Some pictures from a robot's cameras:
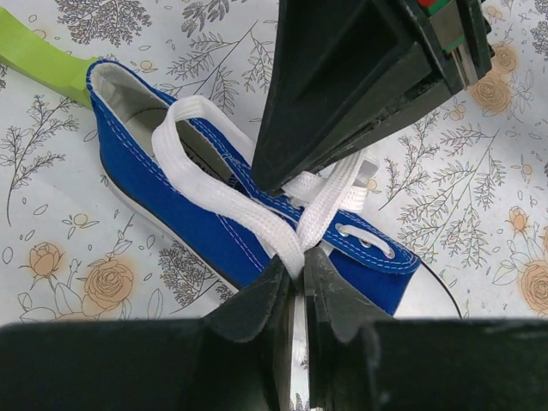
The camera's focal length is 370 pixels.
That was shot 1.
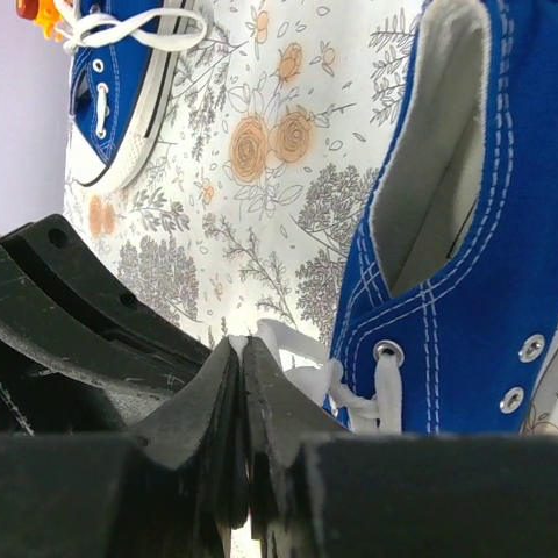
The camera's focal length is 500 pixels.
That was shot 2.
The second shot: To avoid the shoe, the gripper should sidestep left.
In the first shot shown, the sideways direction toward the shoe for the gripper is right.
